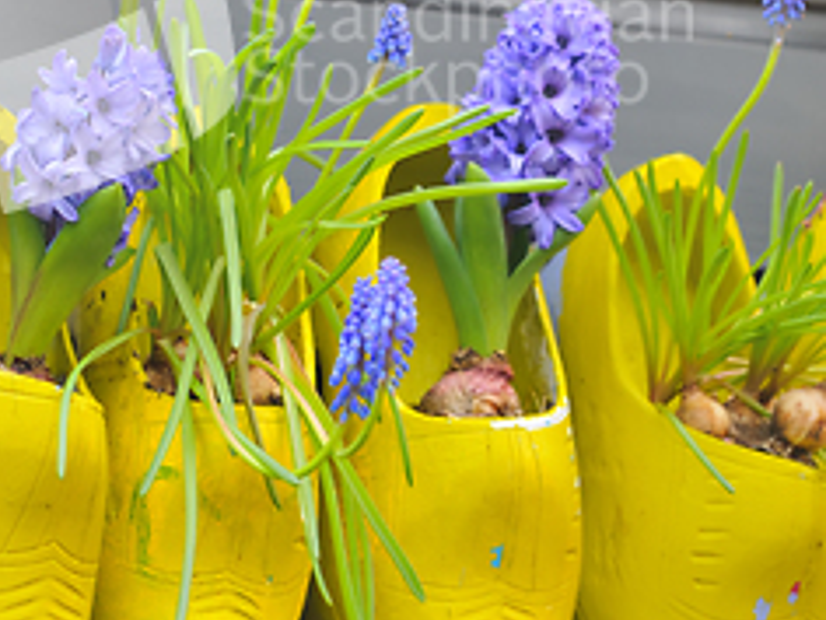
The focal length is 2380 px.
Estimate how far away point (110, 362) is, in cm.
91.9
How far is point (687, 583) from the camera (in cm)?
95.5
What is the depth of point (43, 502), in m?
0.868
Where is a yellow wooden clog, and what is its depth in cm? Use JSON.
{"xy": [460, 548], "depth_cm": 92.0}
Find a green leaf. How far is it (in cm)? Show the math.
Location: (71, 271)
Opposite edges: (19, 355), (117, 183)
Apparent size = √((117 - 19)² + (355 - 183)²) = 198 px
Real size ≈ 7.4 cm
Depth = focal length · real size / apparent size = 2380 · 7.4 / 198 = 88.9 cm
